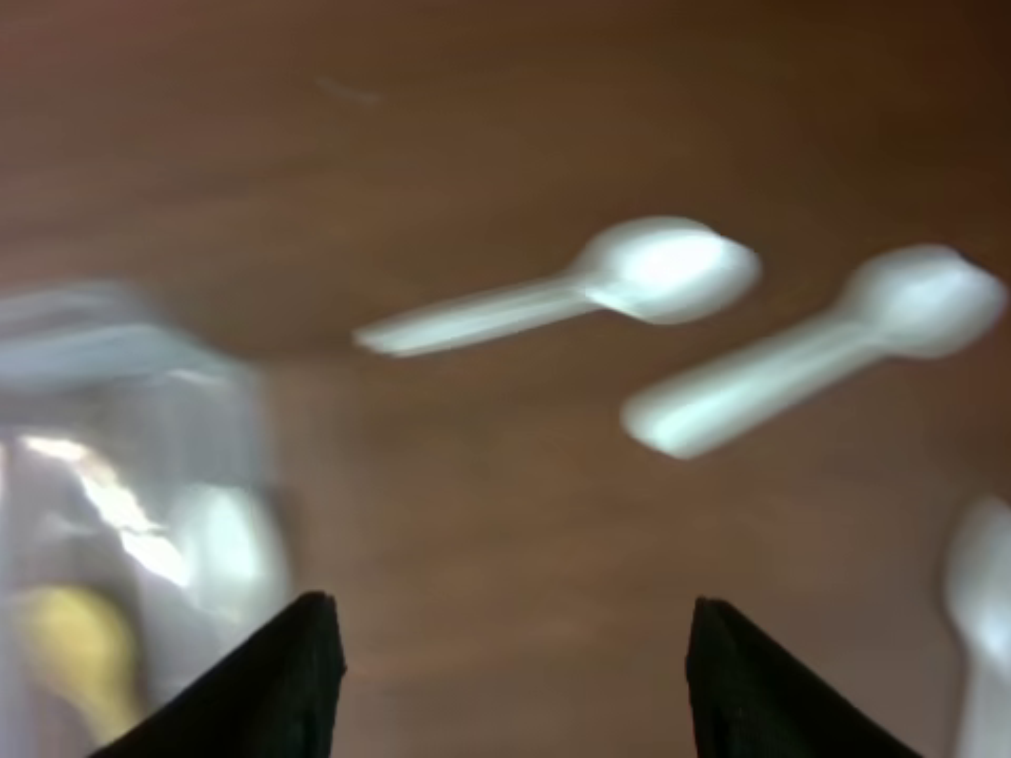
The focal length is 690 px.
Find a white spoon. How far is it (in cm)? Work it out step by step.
Location: (923, 302)
Edges: (623, 422), (989, 275)
Apparent size = √((989 - 623)² + (422 - 275)²) = 394 px
Real size ≈ 17.8 cm
Depth = focal length · real size / apparent size = 690 · 17.8 / 394 = 31.2 cm
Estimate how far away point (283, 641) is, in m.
0.076
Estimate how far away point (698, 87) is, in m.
0.328
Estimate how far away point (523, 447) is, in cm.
31.2
